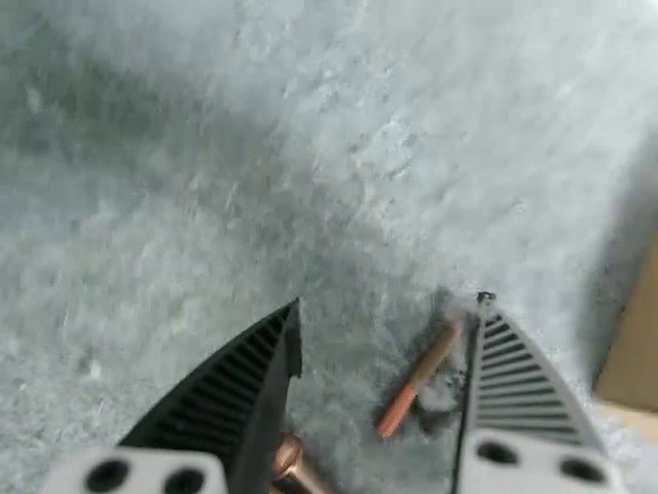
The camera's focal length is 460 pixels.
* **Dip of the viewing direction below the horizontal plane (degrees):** 71
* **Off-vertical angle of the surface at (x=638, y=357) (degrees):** 3
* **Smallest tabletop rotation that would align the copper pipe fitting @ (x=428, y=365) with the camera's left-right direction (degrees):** 50
